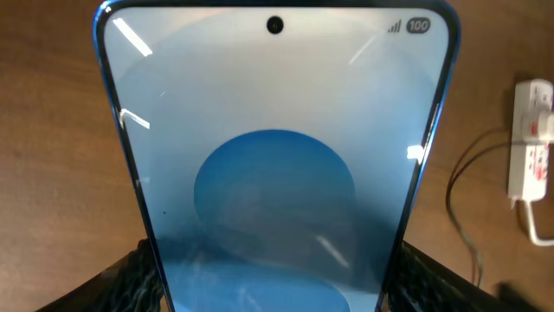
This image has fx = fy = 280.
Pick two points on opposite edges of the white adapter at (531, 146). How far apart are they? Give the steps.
Real span ≈ 29.0 cm
Edges: (531, 81), (531, 239)
Span in the image = 239 − 81 = 158 px
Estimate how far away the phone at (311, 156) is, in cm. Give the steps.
Real span ≈ 7.9 cm
Edges: (125, 156), (426, 156)
Span in the image = 426 − 125 = 301 px
Distance = focal length × real span ÷ span in the image = 280 × 7.9 ÷ 301 = 7.3 cm
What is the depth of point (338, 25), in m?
0.062
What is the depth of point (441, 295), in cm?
6.4
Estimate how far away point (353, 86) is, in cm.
6.6
